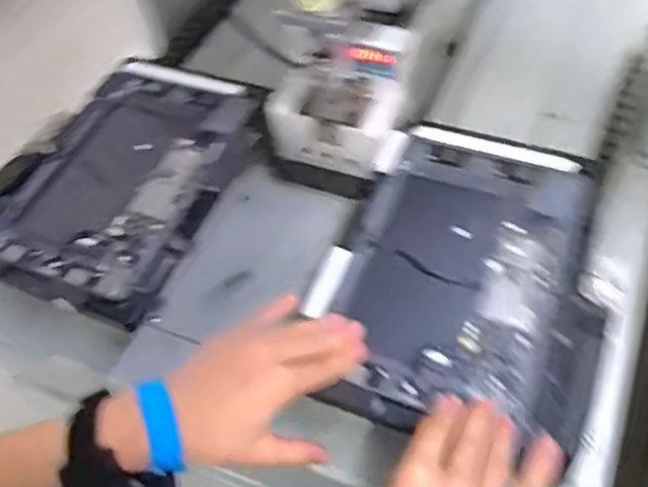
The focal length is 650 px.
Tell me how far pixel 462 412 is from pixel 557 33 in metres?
0.61

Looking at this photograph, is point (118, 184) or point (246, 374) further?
point (118, 184)

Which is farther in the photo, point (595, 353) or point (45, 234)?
point (45, 234)

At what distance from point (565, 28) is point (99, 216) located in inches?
25.34

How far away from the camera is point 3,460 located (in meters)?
0.42

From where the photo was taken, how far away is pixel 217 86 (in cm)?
67.1

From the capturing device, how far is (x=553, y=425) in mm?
451

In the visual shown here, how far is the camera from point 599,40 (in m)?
0.86

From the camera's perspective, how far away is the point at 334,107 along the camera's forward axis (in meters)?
0.62

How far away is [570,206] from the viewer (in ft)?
1.77

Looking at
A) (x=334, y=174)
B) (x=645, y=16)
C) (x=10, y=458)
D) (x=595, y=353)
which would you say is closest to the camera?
(x=10, y=458)

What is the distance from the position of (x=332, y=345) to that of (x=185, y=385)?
0.11 metres

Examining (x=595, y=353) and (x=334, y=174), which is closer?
(x=595, y=353)

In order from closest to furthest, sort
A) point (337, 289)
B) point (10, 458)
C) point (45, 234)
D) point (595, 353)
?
1. point (10, 458)
2. point (595, 353)
3. point (337, 289)
4. point (45, 234)

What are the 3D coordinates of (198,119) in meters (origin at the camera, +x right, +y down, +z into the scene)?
(-0.126, -0.125, 0.652)

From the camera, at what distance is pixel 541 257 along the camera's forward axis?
52.7cm

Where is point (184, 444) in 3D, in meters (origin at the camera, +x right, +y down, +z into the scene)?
(-0.089, 0.128, 0.415)

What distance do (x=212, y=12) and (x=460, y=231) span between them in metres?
0.54

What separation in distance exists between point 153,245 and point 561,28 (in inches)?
24.35

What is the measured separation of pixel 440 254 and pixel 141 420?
0.878 ft

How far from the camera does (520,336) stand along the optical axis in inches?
19.45

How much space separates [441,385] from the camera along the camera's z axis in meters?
0.48

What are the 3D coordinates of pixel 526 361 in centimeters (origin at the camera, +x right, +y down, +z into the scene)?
(15.0, 8.7, 48.2)
